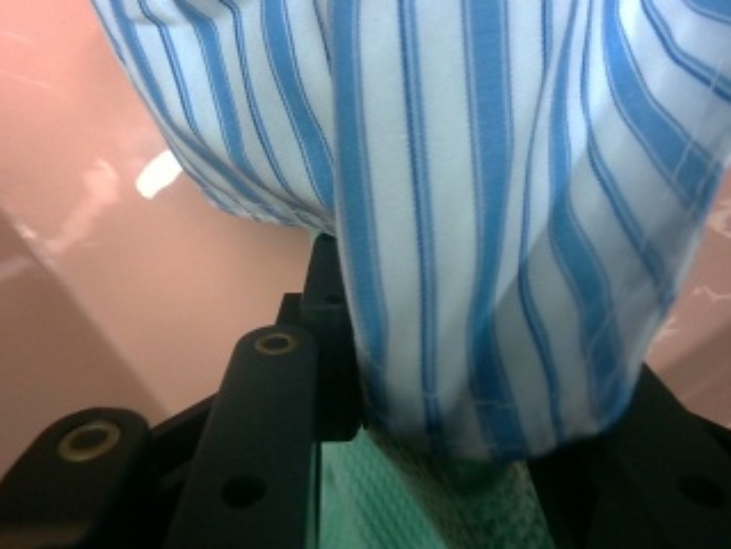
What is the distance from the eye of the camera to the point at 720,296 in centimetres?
12.9

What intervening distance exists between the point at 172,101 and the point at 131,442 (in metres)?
0.06

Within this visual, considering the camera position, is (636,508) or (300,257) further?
(300,257)

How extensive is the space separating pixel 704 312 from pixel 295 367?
0.12 m

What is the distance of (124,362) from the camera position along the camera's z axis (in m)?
0.15

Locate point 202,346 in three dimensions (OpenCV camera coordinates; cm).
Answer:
(-4.9, 2.2, 14.9)

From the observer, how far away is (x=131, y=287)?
0.484 ft

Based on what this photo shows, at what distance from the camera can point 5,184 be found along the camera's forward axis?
0.471 feet

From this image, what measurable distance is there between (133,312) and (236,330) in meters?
0.03

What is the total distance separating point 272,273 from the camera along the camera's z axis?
0.14m

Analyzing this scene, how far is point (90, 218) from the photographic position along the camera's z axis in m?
0.14

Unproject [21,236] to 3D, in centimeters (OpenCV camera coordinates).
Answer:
(-10.1, -1.1, 14.5)

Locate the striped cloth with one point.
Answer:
(480, 207)

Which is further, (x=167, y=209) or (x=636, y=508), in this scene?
(x=167, y=209)

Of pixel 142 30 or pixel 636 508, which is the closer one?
pixel 636 508

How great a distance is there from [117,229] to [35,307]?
31 millimetres

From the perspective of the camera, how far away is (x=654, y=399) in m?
0.07

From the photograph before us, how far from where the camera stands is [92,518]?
0.160 feet
